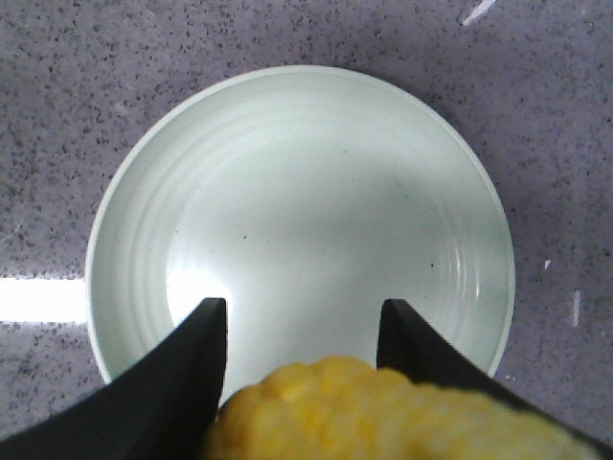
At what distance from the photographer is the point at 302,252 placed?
0.795ft

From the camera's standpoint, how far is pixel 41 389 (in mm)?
237

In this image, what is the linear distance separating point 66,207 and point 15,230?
1.04 inches

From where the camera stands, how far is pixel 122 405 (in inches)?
2.76

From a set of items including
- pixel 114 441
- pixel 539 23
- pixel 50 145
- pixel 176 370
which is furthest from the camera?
pixel 539 23

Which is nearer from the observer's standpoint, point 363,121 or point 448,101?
point 363,121

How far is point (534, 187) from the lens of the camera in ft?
0.860

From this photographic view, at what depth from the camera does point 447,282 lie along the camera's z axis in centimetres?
24.2

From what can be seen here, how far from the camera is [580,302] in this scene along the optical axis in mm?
268

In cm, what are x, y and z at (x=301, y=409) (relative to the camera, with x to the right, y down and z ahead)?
(-0.1, 3.1, 7.5)

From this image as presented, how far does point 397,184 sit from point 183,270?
0.379 feet

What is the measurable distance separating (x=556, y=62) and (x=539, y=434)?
249mm

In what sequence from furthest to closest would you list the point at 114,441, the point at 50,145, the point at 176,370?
the point at 50,145 > the point at 176,370 > the point at 114,441

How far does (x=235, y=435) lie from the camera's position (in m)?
0.077

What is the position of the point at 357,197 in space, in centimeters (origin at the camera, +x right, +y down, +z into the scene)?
(2.4, -0.9, 24.1)

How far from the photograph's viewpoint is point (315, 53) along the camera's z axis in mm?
244

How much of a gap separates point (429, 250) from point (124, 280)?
15.0 centimetres

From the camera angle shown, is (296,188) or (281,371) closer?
(281,371)

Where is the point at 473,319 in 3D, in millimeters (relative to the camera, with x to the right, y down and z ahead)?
(81, 51, 236)

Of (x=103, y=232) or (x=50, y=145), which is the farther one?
(x=50, y=145)

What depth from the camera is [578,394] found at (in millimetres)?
269

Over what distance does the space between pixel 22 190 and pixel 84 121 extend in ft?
0.149

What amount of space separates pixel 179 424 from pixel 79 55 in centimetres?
21.7
